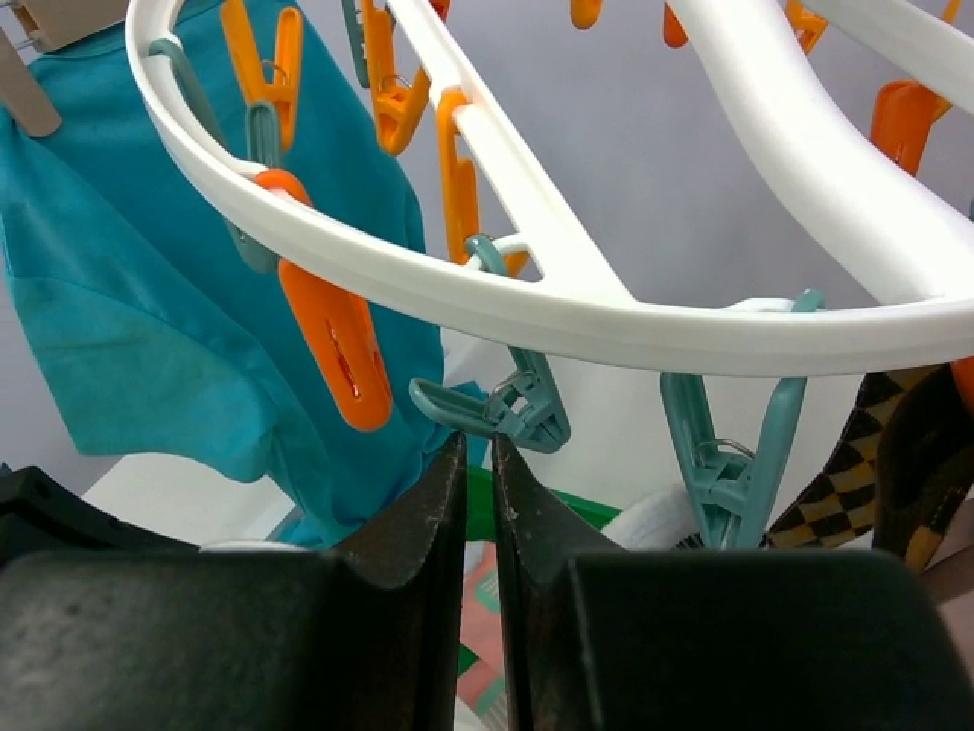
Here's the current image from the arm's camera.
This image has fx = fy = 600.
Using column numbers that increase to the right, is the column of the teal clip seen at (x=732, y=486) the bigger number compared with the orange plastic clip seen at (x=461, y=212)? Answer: yes
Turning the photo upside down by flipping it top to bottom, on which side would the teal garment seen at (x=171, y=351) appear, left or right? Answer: left
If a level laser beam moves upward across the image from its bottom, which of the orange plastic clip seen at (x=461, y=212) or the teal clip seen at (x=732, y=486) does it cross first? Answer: the teal clip
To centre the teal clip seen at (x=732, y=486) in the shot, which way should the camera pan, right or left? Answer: right
